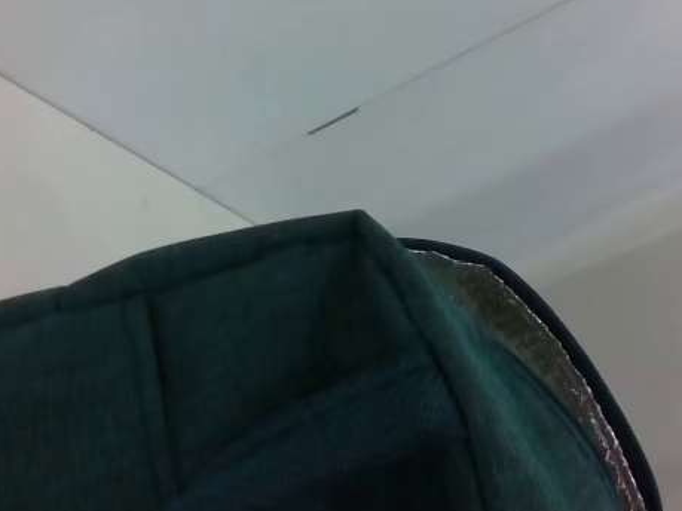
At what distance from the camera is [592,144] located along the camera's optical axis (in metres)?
0.930

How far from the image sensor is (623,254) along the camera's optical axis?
1479 mm

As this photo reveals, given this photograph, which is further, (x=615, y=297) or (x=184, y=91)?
(x=615, y=297)

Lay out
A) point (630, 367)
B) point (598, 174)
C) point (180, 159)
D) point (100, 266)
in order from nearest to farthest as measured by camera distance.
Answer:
1. point (100, 266)
2. point (180, 159)
3. point (598, 174)
4. point (630, 367)

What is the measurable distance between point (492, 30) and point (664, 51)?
0.210m

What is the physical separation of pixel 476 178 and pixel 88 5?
0.531m

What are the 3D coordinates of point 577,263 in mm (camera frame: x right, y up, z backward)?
(369, -13, -1448)

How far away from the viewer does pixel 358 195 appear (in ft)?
2.800

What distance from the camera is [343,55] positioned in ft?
1.962

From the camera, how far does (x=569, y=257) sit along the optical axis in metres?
1.397

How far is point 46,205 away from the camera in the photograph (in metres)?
0.480

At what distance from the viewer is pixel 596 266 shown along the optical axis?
1.485 metres

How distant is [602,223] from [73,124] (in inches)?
34.73

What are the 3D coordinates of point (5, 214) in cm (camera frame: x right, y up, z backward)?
(-16.4, 2.0, -43.6)

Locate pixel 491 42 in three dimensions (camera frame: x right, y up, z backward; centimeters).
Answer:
(10.6, 15.1, -64.8)

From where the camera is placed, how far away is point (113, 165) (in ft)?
1.921

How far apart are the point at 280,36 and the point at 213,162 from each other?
0.527 ft

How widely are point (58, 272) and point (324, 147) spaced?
1.024 ft

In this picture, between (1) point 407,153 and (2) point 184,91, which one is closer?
(2) point 184,91

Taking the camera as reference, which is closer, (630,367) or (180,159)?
(180,159)

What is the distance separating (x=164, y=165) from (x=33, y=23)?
0.213 meters

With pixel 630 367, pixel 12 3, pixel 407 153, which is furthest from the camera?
pixel 630 367

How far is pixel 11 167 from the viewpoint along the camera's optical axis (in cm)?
45.9
